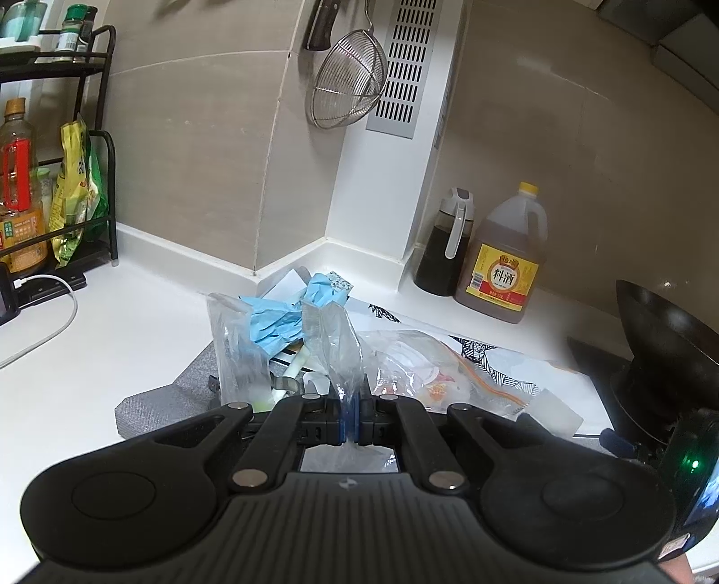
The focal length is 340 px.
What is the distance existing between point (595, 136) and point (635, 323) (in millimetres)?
405

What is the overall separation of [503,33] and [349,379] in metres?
0.74

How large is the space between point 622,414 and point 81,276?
0.85 meters

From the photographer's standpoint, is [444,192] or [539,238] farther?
[444,192]

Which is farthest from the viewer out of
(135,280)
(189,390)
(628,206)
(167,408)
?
(628,206)

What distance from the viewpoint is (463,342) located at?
17.34 inches

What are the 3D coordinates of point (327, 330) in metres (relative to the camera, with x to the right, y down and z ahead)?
(-0.010, 0.013, 0.142)

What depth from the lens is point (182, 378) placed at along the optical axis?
0.953 ft

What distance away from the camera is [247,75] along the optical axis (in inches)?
12.41

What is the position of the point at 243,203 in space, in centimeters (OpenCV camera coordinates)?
(-13.1, -11.8, 38.2)

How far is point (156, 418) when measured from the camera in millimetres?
210

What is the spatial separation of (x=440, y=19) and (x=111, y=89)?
564 mm

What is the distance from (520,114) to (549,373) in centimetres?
49.5

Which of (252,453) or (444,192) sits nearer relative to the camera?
(252,453)

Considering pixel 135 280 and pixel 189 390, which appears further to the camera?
pixel 135 280

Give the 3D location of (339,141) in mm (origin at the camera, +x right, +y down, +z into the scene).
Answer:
(-18, -264, 513)

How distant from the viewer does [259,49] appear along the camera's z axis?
0.30m

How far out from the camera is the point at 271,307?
333 mm

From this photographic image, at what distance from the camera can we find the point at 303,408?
98 mm

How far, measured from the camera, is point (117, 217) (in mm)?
464

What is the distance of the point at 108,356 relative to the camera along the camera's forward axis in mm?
292

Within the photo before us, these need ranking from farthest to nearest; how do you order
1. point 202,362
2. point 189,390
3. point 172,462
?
point 202,362
point 189,390
point 172,462

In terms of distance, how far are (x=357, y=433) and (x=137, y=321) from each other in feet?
1.22
